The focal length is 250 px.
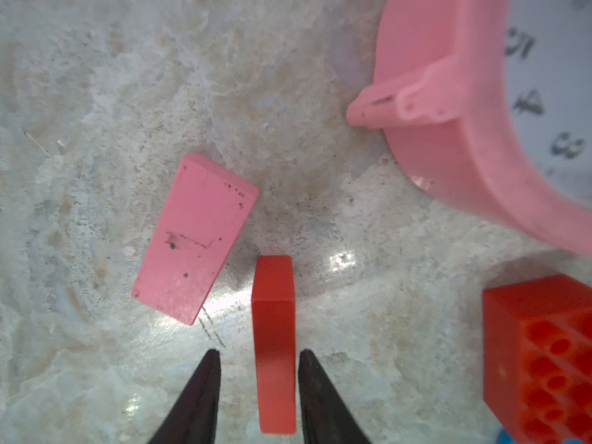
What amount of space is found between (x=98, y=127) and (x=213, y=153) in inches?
1.86

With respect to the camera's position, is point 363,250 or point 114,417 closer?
point 363,250

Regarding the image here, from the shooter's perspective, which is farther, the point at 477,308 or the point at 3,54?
the point at 477,308

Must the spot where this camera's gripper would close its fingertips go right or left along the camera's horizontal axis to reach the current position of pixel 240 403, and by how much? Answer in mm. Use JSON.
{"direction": "left", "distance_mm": 19}

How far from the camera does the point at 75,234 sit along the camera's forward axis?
102 millimetres

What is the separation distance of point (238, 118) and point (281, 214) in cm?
4.0

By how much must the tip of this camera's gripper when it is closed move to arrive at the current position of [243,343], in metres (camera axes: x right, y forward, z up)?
(-0.015, 0.031, -0.008)

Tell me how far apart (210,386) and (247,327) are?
48 mm

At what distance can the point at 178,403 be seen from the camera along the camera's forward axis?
0.065 meters

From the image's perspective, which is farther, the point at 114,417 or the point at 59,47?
the point at 114,417

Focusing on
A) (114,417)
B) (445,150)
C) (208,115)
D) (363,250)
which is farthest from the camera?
(114,417)

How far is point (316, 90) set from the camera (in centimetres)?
9.4

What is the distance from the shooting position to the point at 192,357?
0.127m

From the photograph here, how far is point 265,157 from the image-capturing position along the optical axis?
0.099m

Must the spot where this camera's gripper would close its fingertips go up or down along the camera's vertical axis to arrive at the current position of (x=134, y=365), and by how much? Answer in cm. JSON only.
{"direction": "down", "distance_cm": 2.3}

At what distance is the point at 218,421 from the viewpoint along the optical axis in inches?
5.58

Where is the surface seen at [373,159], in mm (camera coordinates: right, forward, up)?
(29, 103, 23)

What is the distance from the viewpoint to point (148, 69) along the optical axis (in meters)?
0.086

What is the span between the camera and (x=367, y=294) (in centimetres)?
12.0

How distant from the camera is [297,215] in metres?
0.107

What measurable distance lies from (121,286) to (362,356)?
12.5cm

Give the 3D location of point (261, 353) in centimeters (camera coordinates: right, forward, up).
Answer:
(-1.3, 8.6, -4.3)

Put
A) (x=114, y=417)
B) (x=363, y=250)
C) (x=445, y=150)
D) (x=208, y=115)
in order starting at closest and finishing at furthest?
(x=445, y=150)
(x=208, y=115)
(x=363, y=250)
(x=114, y=417)

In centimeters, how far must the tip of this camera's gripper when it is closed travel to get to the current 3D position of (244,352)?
3.8

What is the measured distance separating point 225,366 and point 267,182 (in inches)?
3.76

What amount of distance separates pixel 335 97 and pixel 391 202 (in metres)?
0.045

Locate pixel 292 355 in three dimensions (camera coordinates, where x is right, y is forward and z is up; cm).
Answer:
(-0.2, 8.7, -4.3)
